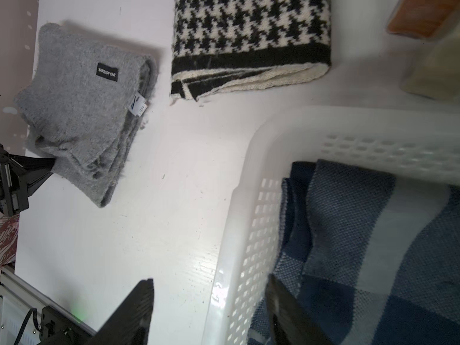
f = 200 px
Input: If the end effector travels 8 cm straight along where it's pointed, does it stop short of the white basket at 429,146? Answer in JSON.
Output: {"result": false}
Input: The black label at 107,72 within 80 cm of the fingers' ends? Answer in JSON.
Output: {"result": true}
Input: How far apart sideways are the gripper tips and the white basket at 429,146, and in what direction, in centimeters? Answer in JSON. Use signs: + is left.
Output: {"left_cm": -12.8}
